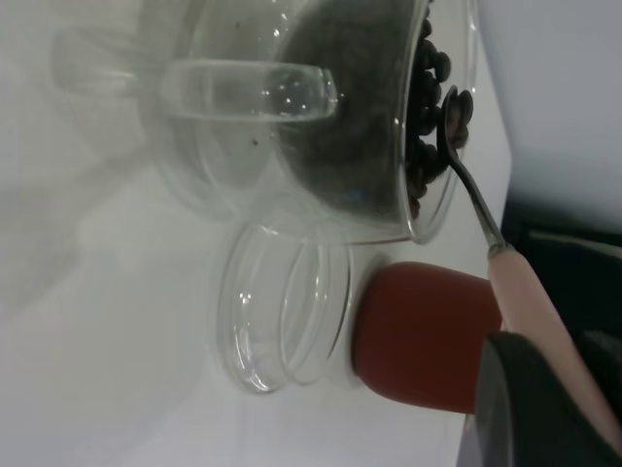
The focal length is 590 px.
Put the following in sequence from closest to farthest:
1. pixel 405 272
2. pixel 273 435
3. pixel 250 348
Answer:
pixel 250 348
pixel 273 435
pixel 405 272

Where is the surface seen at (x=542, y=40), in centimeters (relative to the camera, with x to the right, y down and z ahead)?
(23.8, -21.2, 63.6)

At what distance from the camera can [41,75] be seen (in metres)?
0.150

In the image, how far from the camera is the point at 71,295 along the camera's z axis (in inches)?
6.72

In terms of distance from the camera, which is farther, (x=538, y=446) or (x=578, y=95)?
(x=578, y=95)

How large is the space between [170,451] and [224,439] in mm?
38

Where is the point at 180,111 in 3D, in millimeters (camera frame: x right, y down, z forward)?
(-45, -42, 194)

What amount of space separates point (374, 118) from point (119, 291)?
3.77 inches

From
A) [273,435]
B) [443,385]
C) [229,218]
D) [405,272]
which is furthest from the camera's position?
[405,272]

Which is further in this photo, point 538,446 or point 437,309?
point 437,309

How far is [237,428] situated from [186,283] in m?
0.088

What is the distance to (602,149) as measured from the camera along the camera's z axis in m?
0.862

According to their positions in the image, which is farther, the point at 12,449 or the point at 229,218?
the point at 229,218

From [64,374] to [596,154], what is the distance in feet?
2.863

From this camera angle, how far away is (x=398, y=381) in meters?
0.366

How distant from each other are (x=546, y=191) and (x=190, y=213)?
3.292 ft

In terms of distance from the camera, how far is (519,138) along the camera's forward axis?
0.906 meters

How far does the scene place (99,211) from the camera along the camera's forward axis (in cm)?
17.4

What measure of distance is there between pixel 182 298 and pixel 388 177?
3.75 inches

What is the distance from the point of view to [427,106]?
18.3cm

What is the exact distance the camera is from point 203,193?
218mm

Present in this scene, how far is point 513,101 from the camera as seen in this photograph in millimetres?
790

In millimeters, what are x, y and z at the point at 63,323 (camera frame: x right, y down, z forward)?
(-72, 24, 170)
